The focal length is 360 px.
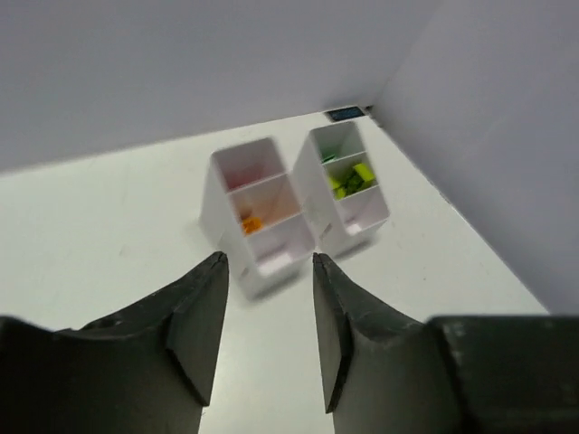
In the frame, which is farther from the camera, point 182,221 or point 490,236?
point 490,236

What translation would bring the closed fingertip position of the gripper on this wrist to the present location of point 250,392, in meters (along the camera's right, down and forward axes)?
(-0.032, 0.181, 0.256)

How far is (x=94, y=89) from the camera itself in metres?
0.442

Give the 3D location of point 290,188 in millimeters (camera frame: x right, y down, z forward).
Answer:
(11, -42, 465)

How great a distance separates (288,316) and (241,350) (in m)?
0.078

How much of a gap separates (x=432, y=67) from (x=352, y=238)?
44.7 centimetres

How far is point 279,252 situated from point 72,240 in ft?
0.886

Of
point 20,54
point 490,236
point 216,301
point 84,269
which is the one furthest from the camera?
point 490,236

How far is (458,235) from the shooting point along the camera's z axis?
2.190ft

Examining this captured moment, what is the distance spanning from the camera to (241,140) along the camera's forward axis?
634mm

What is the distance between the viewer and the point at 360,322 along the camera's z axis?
7.5 centimetres

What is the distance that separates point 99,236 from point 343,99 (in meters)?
0.560

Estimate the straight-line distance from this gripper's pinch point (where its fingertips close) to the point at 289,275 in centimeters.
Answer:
35.7

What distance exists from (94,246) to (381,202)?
0.405 metres

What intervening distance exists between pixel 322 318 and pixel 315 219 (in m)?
0.433

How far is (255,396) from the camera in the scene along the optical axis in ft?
1.331

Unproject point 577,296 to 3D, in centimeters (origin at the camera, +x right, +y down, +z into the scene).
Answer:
(52.7, 13.5, 62.7)

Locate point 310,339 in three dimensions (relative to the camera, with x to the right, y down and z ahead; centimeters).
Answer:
(3.7, 15.6, 46.4)

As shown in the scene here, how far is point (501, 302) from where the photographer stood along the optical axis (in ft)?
1.981

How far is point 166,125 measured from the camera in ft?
1.817

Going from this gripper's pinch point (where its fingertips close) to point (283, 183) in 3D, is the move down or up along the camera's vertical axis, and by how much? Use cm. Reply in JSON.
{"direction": "up", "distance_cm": 6.5}

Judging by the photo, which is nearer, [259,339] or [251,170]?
[259,339]

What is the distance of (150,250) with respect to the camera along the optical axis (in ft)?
1.528

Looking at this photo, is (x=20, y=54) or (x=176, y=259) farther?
(x=176, y=259)

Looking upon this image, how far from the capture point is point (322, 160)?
1.850 ft

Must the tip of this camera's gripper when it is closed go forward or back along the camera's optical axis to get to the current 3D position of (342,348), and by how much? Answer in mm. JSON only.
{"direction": "back", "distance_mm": 78}

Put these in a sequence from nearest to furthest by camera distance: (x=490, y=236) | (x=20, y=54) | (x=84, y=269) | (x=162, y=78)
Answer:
(x=20, y=54), (x=84, y=269), (x=162, y=78), (x=490, y=236)
